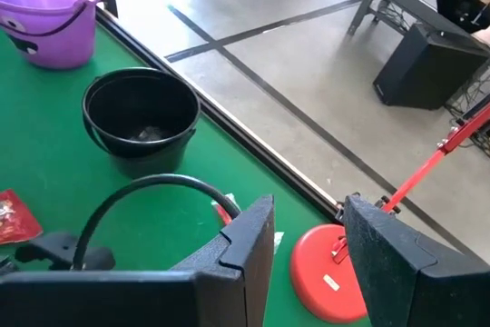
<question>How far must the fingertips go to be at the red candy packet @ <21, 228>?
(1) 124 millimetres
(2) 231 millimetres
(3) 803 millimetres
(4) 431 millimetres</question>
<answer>(4) 431 millimetres</answer>
